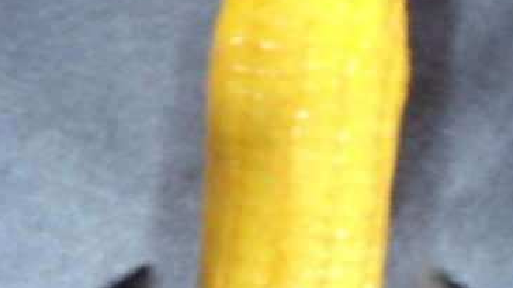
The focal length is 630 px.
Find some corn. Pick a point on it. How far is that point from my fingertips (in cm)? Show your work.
Where the fingertips would meet: at (297, 279), depth ≈ 13.4 cm
Corn: at (302, 188), depth ≈ 11.8 cm
Ahead = object depth - fingertip depth = 11.8 - 13.4 = -1.6 cm
Right of the fingertips ≈ 0.1 cm
Down from the fingertips ≈ -2.0 cm
Distance = √(ahead² + right² + down²) = √((-1.6)² + 0.1² + (-2.0)²) = 2.6 cm
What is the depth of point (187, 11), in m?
0.150
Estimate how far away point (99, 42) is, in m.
0.153
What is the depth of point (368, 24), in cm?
11.7
